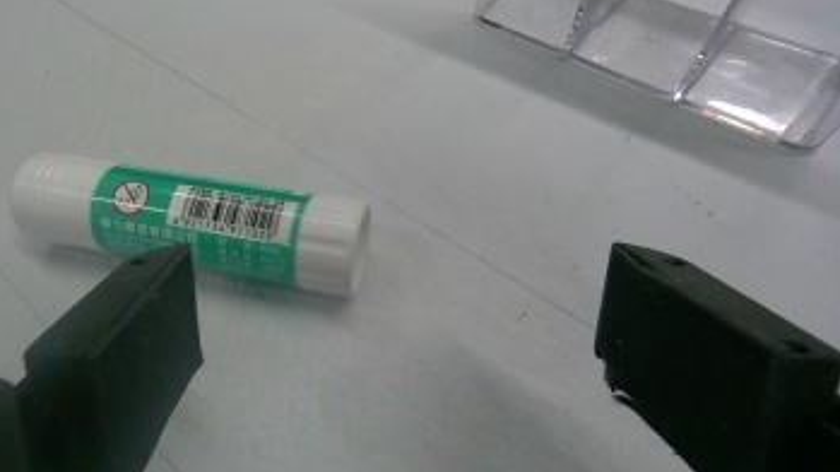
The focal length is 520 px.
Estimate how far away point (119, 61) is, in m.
0.210
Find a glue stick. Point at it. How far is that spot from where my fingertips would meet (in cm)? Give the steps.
Where the fingertips would meet: at (391, 283), depth ≈ 11.2 cm
Glue stick: at (268, 234), depth ≈ 13.0 cm
Ahead = object depth − fingertip depth = 13.0 − 11.2 = 1.8 cm
Right of the fingertips ≈ -2.9 cm
Down from the fingertips ≈ -1.1 cm
Straight-line distance = √(ahead² + right² + down²) = √(1.8² + (-2.9)² + (-1.1)²) = 3.6 cm
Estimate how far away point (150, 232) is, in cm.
13.4
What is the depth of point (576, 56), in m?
0.198
